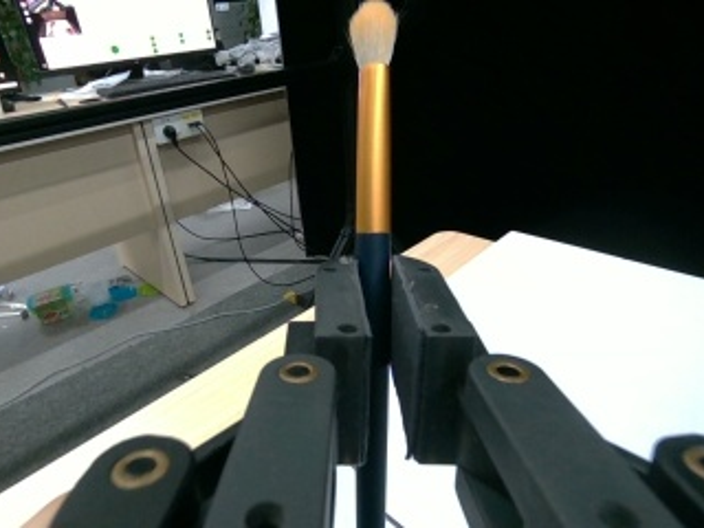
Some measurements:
Query: what's the gap in depth from the brush at (375, 166) to the surface at (436, 159)
Result: 116cm farther.
Query: Looking at this photo, what's the depth of the surface at (331, 326)?
Result: The camera is 8cm from the surface at (331, 326).
Query: Depth reading at the surface at (284, 269)?
Result: Maybe 198cm.
Query: Any idea how far the surface at (331, 326) is from the brush at (375, 166)?
Result: I'd say 5cm.
Query: Find the distance between the surface at (34, 40) and the camera.
Result: The depth is 148cm.
Query: Where along the depth axis is the surface at (531, 78), counting from the camera?
Result: The depth is 100cm.
Query: Report the depth value at the surface at (133, 71).
Result: 170cm.
